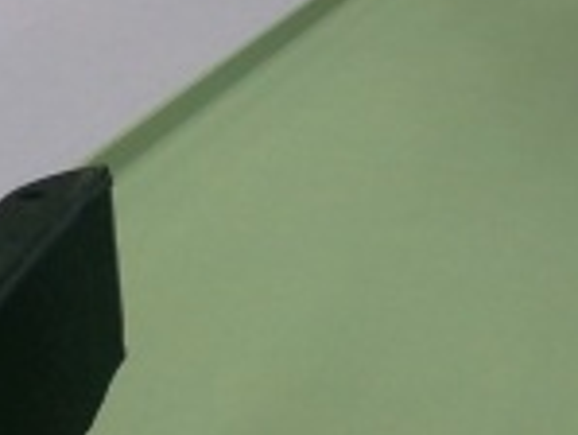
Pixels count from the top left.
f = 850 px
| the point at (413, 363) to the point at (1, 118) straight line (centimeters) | 18 |
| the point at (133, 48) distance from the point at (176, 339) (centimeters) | 16 |
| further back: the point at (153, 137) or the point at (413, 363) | point at (153, 137) |
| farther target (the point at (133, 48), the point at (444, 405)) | point at (133, 48) |
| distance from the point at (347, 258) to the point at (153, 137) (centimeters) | 9 |
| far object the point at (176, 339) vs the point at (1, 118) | point at (1, 118) |
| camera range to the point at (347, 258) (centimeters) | 29 |
